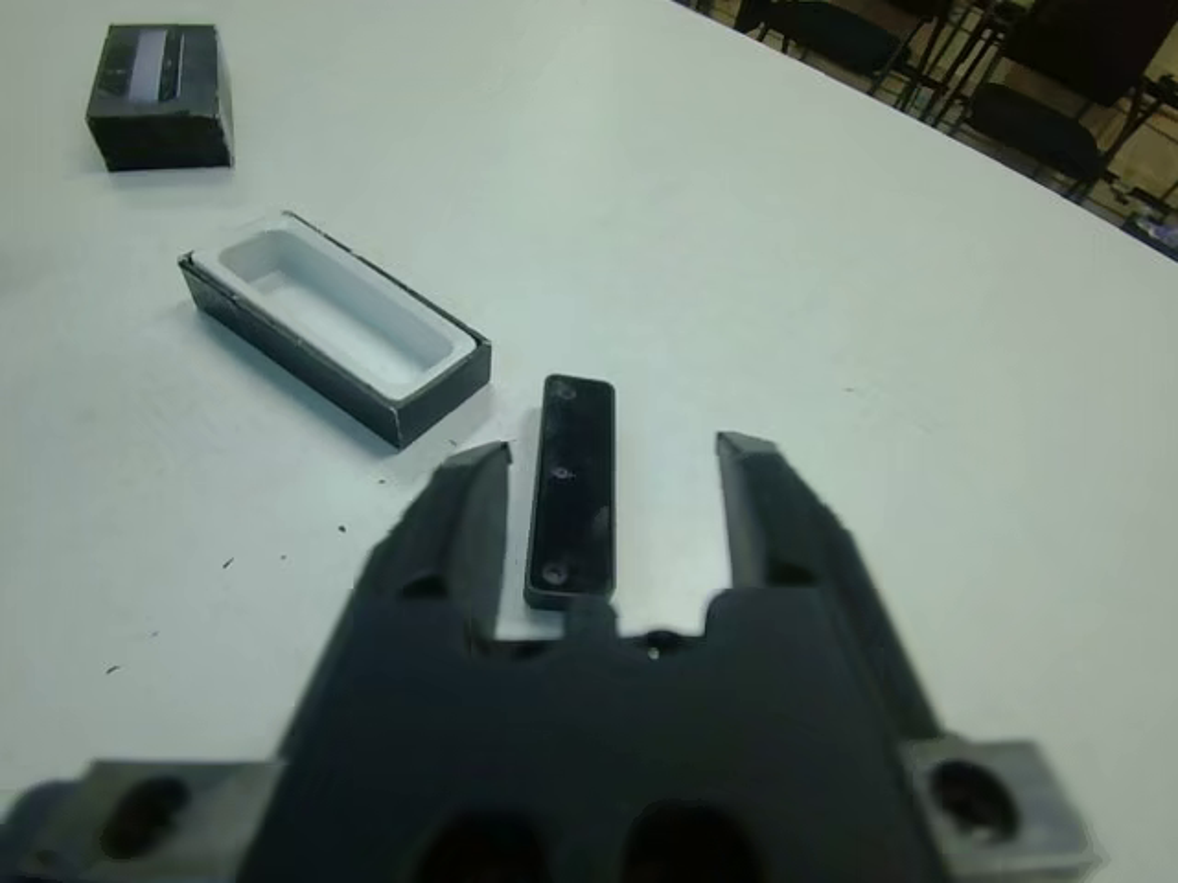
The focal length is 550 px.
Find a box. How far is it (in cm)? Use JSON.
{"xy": [354, 332], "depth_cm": 21.3}
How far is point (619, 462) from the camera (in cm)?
20.8
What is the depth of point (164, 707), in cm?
13.3
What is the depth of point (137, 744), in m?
0.128
